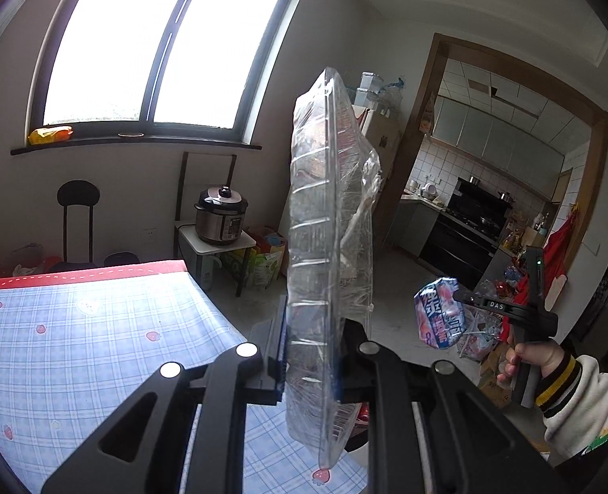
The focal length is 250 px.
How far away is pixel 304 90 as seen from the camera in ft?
5.070

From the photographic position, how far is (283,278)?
196.6 centimetres

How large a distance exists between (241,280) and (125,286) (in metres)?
1.122

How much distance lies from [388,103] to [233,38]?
1.120 meters

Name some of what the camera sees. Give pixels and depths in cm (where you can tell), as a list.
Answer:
- clear plastic food tray (329,241)
- blue checked cloth (84,337)
- wrapper (439,318): 34.3 cm

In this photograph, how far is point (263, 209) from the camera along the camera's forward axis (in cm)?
189.3

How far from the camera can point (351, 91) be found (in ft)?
4.441

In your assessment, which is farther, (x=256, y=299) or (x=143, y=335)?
(x=256, y=299)

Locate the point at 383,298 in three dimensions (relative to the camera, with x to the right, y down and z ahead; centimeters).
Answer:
(71.6, 47.2, 213.0)

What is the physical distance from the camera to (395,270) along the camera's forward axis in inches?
107.89

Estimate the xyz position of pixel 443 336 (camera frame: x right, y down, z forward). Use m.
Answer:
(0.224, 0.145, 0.332)

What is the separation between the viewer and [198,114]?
129.2 centimetres

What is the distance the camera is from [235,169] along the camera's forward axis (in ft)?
5.045

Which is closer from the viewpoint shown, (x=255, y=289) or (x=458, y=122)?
(x=255, y=289)

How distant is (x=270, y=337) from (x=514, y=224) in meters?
3.701

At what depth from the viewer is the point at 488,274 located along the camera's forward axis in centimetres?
239.7

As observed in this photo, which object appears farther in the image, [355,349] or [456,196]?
[456,196]

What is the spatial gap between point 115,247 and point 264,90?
1.359 m
